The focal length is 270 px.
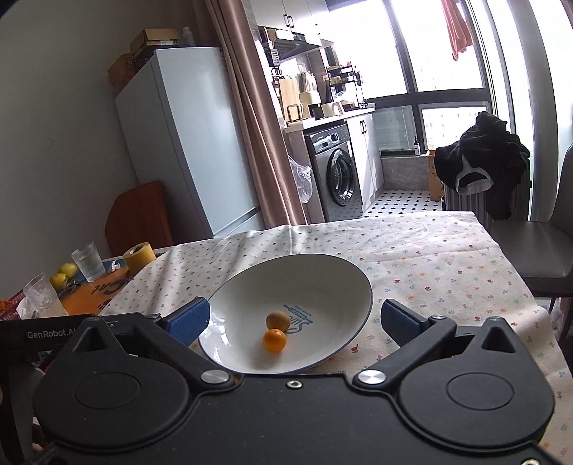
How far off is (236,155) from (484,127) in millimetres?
1161

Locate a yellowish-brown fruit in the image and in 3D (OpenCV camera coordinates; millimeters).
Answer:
(278, 320), at (-18, 97, 293)

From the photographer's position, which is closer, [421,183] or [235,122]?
[235,122]

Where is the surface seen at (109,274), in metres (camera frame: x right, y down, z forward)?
(-0.525, 0.112, 0.624)

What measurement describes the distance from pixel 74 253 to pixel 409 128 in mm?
2927

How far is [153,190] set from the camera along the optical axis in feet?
3.73

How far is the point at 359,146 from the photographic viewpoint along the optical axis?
2255 mm

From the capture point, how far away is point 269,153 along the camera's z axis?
1.31 meters

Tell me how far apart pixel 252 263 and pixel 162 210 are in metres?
0.82

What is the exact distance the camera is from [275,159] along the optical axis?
52.80 inches

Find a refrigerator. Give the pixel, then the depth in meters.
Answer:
(186, 143), 0.996 meters

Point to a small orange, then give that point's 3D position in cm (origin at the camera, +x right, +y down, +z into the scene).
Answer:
[275, 340], at (-2.0, 11.1, 26.9)

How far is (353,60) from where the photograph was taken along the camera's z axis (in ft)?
7.94

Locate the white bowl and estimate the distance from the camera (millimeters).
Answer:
(322, 275), 358 millimeters

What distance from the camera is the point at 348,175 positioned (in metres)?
2.07

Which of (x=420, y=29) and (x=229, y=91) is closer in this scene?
(x=229, y=91)

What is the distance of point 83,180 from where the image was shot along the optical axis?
104.9 cm

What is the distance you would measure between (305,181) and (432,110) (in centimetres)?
176.4

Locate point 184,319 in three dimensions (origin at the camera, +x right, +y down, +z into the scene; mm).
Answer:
(-48, 37, 106)

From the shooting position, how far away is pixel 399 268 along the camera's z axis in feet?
1.19
